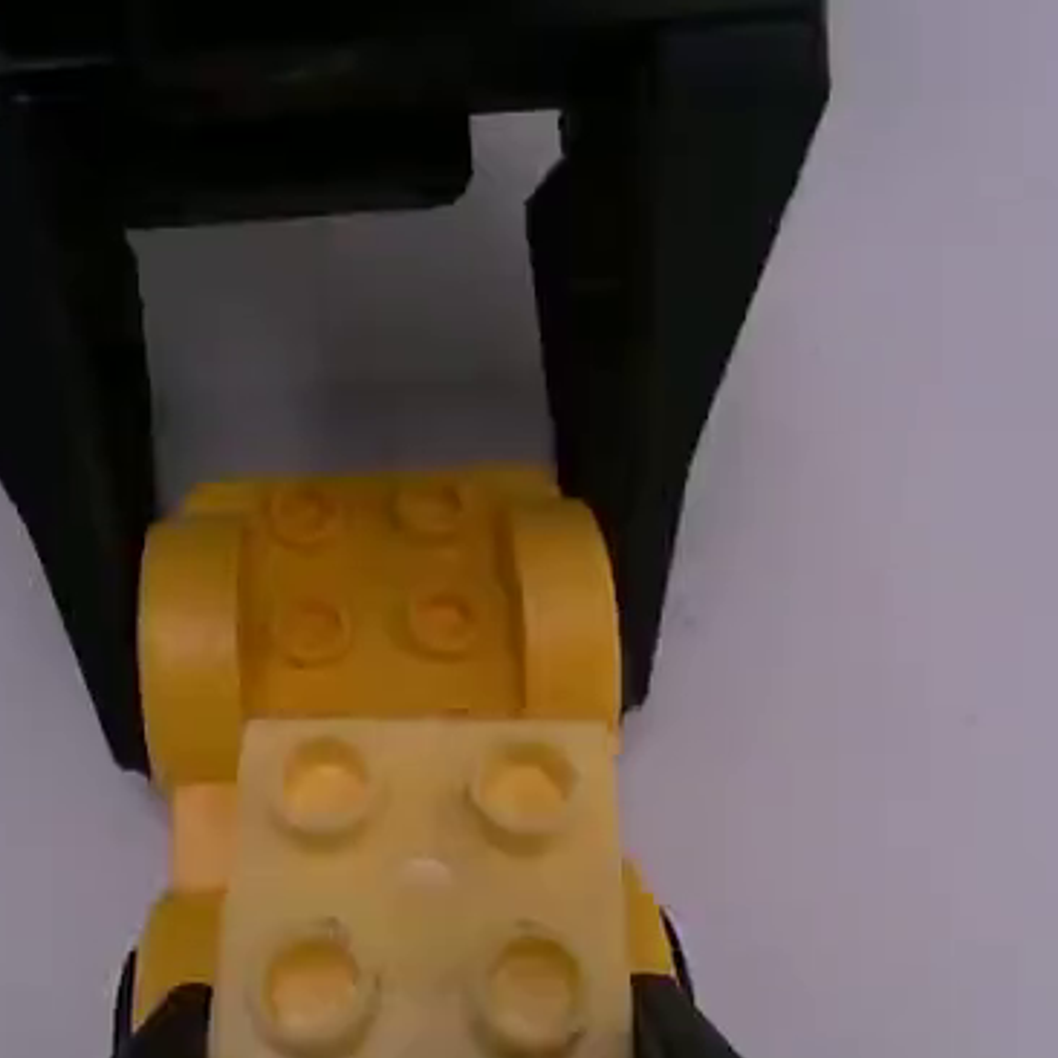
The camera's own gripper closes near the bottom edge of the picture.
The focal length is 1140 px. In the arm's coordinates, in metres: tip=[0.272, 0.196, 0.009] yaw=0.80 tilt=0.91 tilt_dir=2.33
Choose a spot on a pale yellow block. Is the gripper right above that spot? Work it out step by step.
Pale yellow block: pixel (423, 880)
Going straight down, the gripper lands at: (434, 1044)
Error right in the picture ≈ -0.001 m
Error up in the picture ≈ 0.012 m
Picture right, in the arm's axes = (cos(yaw), sin(yaw)) = (cos(0.80), sin(0.80)) = (0.697, 0.717)
Picture up, in the arm's axes = (-sin(yaw), cos(yaw)) = (-0.717, 0.697)
Move = error right * picture right + error up * picture up = -0.001 * (0.697, 0.717) + 0.012 * (-0.717, 0.697) = (-0.009, 0.008) m
Goal = tip + move = (0.272, 0.196) + (-0.009, 0.008) = (0.263, 0.204) m
Distance to move = sqrt((-0.009)^2 + 0.008^2) = 0.012 m
Lined up (within 0.02 m)? 0.012 < 0.02, so yes
